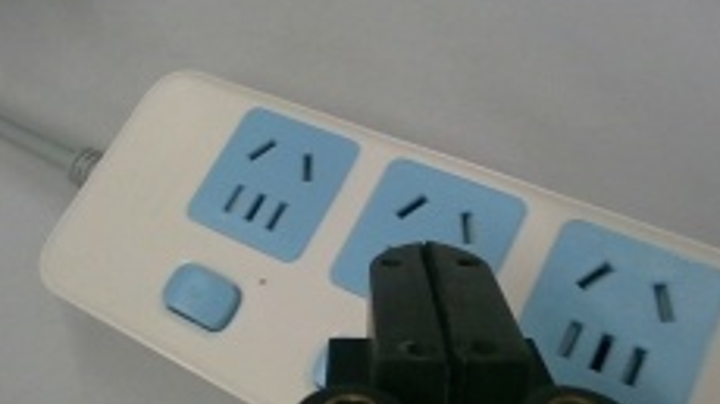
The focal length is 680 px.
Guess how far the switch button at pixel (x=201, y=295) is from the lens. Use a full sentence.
From the viewpoint of this photo, the switch button at pixel (x=201, y=295) is 0.16 meters away.
